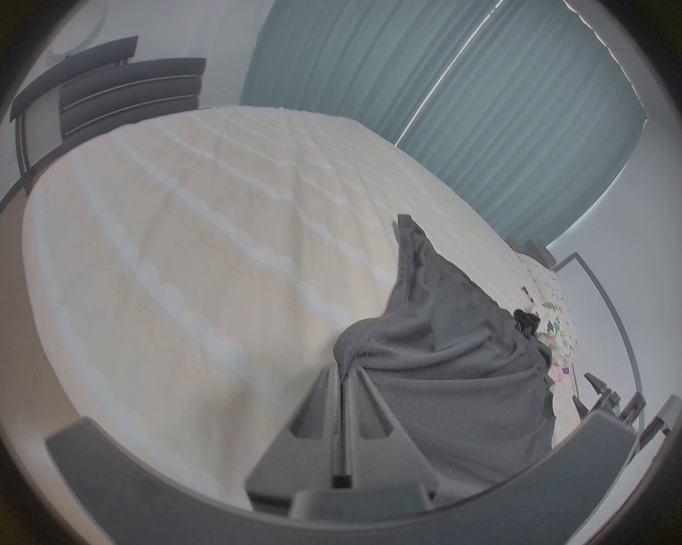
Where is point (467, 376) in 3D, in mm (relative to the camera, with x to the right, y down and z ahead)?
(144, 118, 164)

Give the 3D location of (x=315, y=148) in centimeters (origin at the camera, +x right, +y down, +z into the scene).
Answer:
(-5.0, -25.3, 33.2)

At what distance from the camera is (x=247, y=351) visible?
0.339 ft

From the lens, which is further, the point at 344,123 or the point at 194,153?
the point at 344,123

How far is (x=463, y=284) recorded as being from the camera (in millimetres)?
256

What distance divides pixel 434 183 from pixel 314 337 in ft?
3.03

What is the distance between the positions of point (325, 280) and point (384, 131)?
1574 mm

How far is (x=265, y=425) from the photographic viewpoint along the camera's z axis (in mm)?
82

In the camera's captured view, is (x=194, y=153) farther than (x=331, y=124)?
No

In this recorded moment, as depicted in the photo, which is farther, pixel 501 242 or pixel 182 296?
pixel 501 242

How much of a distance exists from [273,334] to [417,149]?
1.63 m

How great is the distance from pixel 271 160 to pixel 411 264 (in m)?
0.25

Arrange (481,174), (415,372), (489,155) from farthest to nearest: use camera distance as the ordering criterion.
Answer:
(481,174)
(489,155)
(415,372)

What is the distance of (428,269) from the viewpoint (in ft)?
0.76

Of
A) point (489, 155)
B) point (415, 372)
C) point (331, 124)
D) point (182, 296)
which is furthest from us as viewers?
point (489, 155)

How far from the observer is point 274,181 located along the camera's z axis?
0.686 feet

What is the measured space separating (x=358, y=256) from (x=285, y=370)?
136mm

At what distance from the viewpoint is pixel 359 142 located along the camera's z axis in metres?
0.57

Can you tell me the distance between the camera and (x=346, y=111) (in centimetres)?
119.3

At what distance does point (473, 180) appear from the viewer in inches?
46.60

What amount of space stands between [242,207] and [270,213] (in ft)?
0.10

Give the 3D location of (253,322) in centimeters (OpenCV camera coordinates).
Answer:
(-5.8, 3.4, 11.5)

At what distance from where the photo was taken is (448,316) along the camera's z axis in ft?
0.65
